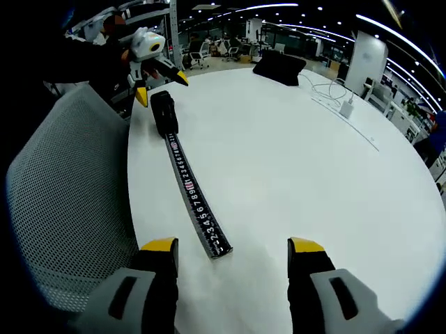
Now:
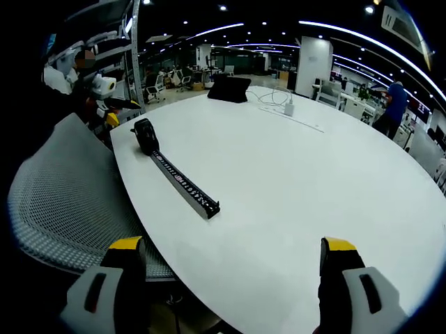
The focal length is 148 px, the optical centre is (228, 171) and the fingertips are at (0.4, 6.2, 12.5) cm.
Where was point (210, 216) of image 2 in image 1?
[216, 256]
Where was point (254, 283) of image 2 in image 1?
out of view
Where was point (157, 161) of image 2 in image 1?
[170, 150]
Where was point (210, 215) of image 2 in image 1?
[216, 255]
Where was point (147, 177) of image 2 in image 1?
[154, 170]
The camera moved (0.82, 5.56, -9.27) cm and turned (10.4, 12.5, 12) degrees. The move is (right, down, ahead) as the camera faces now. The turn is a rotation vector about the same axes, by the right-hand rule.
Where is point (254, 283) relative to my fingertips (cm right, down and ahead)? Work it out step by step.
Match in image 1: out of view, so can't triangulate
Depth by eye ≈ 14.3 cm
Right of the camera ≈ 3.3 cm
Down from the camera ≈ 14.0 cm
Offset = (right, down, depth) - fingertips = (3.3, 14.0, 14.3) - (0.4, 6.2, 12.5) = (2.9, 7.8, 1.8) cm
Would the fingertips close on that exact spot? no
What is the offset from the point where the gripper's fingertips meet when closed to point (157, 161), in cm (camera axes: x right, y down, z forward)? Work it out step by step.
Match in image 1: (170, 150)
Lens distortion: small
Without the rotation = (170, 150) rotated by (-10.4, -12.5, -12) degrees = (128, 194)
Disparity in y = 194 - 161 = 33 px
Pixels from centre = 194 - 171 = 23 px
Depth = (focal length * move down - pixels from centre * move ahead) / disparity = (148 * 5.56 - 23 * (-9.27)) / 33 = (822.88 - (-213.21)) / 33 = 1036.09 / 33 = 31.4 cm
Right of the camera ≈ -16.2 cm
Down from the camera ≈ -2.3 cm
Offset = (right, down, depth) - fingertips = (-16.2, -2.3, 31.4) - (0.4, 6.2, 12.5) = (-16.6, -8.5, 18.9) cm
Would the fingertips close on that exact spot? no
